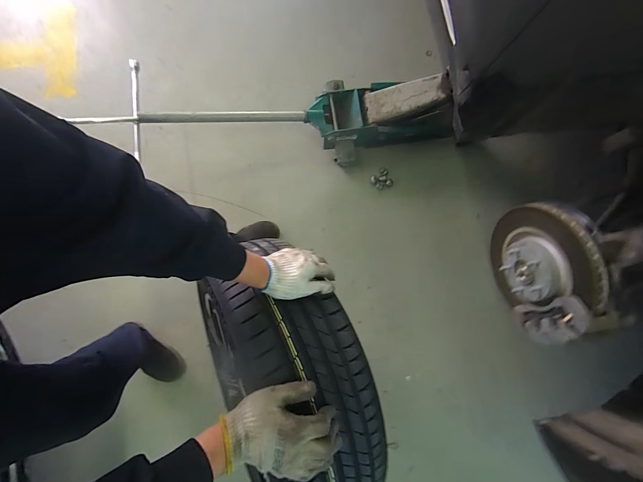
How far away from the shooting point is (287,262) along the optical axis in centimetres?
54.3

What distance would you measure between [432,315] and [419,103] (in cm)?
79.0

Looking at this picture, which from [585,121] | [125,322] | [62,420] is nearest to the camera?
[62,420]

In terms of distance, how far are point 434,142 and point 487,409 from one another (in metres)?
1.040

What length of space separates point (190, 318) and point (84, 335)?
368mm

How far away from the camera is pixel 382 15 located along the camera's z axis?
1.528 metres

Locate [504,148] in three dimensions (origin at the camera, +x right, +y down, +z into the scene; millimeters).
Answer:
(830, -421, 1377)

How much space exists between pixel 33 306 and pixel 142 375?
467mm

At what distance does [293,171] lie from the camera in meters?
1.259

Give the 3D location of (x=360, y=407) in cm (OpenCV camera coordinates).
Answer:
(6.6, 28.0, 51.0)

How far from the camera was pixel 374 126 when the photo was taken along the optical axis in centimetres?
113.5

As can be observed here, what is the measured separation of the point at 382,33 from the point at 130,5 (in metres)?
1.206

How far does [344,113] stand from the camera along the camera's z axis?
44.57 inches

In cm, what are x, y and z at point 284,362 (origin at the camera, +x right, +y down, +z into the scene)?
(-5.9, 19.5, 48.6)

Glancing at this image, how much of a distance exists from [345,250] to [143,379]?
87.7cm

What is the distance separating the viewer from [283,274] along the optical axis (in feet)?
1.725

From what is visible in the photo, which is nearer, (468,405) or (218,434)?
(218,434)

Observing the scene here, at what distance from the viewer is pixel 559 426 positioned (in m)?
0.780

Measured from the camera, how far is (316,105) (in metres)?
1.136

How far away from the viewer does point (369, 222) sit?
122.1 cm

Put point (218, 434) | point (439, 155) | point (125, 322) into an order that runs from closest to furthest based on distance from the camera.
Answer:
point (218, 434) → point (125, 322) → point (439, 155)

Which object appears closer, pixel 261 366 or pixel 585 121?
pixel 261 366

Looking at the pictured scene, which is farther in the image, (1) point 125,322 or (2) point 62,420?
(1) point 125,322
